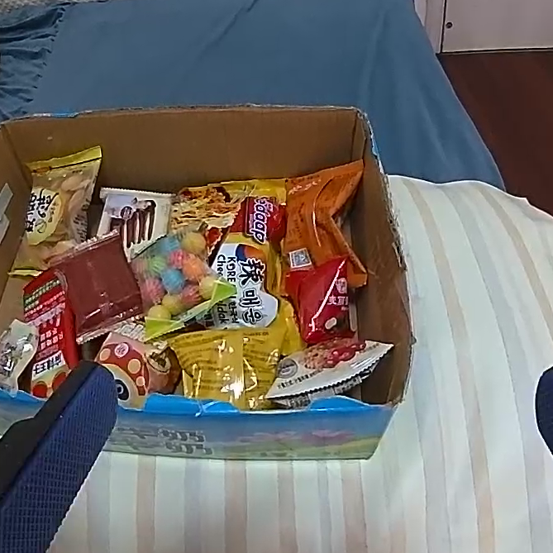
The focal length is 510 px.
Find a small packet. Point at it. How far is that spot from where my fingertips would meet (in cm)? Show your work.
Where the fingertips would meet: at (328, 360), depth ≈ 12.9 cm
Small packet: at (335, 365), depth ≈ 30.3 cm
Forward = object depth - fingertip depth = 30.3 - 12.9 = 17.4 cm
Right of the fingertips ≈ 0.6 cm
Down from the fingertips ≈ 5.3 cm
Distance = √(forward² + right² + down²) = √(17.4² + 0.6² + 5.3²) = 18.2 cm
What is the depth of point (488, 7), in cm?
183.9
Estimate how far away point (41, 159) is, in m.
0.418
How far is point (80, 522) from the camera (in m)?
0.289
